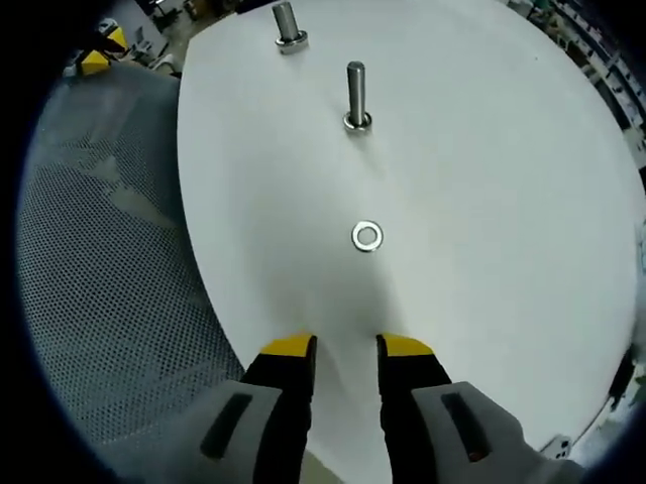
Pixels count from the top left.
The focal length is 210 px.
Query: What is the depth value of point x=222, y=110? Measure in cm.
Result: 16.2 centimetres.
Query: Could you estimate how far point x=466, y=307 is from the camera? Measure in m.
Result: 0.122 metres.
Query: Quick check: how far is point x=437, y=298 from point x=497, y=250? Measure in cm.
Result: 6.1 centimetres.
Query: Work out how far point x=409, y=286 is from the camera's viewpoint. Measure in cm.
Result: 12.7 centimetres.
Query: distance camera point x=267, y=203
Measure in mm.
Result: 142 millimetres.
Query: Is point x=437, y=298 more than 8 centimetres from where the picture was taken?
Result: Yes.
